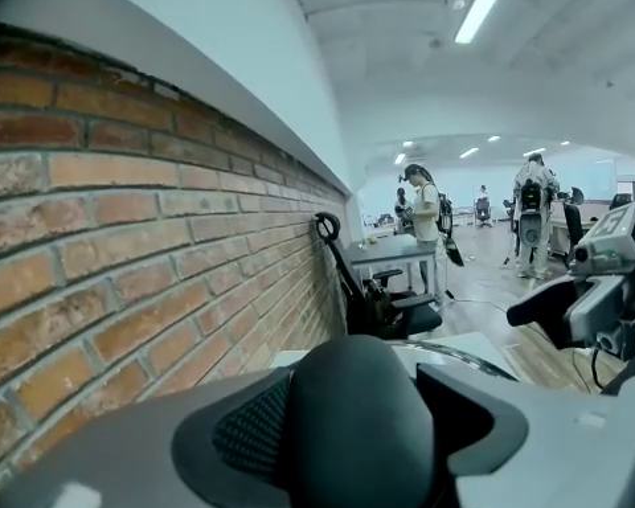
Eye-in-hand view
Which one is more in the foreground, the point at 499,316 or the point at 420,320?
The point at 420,320.

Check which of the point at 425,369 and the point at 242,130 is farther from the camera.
The point at 242,130.

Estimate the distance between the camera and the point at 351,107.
2483 mm.

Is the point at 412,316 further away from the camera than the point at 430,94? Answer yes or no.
No.

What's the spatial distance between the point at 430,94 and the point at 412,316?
2953 mm.

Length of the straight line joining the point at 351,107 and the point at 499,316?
3223 mm.

